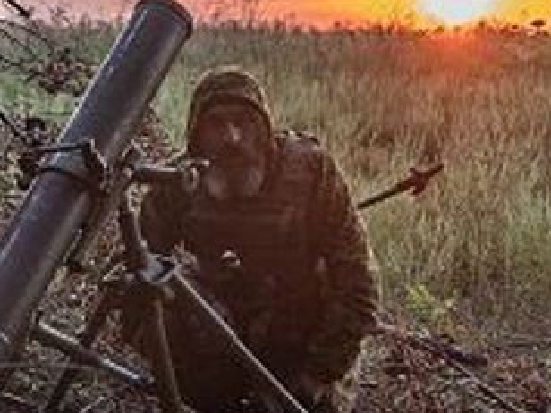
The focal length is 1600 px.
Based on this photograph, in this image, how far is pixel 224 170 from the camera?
19.0ft

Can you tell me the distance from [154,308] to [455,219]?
4.94 m

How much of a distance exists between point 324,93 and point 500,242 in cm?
510

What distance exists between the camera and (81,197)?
4073 mm

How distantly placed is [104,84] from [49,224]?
0.50 m

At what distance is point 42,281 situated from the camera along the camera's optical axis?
3950mm

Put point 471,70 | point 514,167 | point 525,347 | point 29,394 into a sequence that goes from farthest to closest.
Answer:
point 471,70 > point 514,167 > point 525,347 > point 29,394

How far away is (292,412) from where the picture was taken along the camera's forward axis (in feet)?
16.7

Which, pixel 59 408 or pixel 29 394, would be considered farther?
pixel 29 394

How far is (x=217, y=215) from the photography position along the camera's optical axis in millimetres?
5892

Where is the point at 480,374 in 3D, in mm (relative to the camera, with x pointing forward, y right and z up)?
(6656, 823, -684)

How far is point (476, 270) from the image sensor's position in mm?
8850

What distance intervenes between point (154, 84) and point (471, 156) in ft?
23.6

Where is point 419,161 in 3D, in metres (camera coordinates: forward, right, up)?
(11.28, 0.98, 0.31)

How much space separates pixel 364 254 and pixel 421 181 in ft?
2.00

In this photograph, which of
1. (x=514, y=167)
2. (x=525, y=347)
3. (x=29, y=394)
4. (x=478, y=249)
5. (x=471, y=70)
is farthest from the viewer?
(x=471, y=70)

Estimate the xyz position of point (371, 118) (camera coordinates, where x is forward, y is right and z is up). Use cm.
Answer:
(1300, 75, 70)

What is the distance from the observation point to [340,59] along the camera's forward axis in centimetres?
1650

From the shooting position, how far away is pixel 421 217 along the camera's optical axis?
9.33m

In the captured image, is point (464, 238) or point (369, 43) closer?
point (464, 238)

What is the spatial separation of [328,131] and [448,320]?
4.88 m

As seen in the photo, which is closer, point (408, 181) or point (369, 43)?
point (408, 181)

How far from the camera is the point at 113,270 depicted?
5.05 metres
